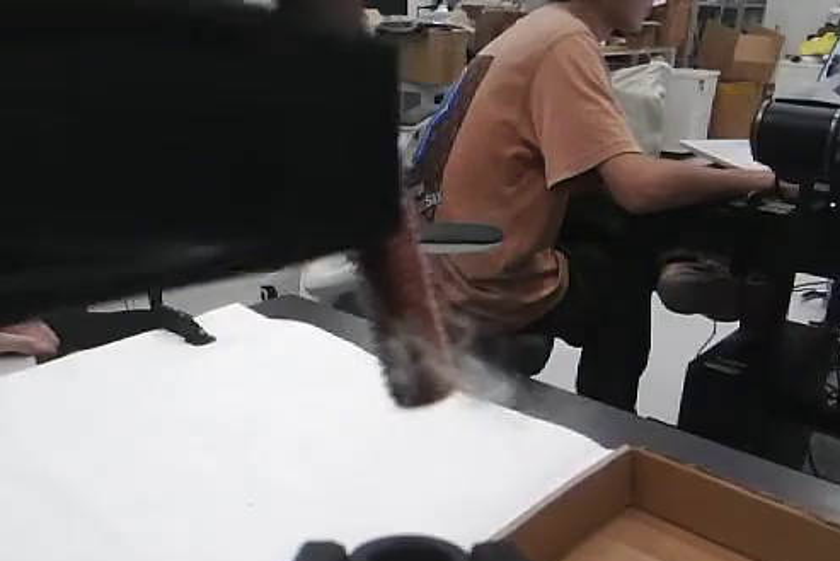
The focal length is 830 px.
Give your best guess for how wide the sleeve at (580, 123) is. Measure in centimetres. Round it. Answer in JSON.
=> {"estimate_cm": 14}
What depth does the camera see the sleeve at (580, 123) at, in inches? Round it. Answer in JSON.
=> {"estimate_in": 53}
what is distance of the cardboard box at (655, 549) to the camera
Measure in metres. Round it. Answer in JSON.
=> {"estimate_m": 0.49}
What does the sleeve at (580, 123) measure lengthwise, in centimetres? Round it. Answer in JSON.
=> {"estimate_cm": 21}
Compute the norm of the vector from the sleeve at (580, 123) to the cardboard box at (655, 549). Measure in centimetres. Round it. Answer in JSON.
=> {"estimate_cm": 101}
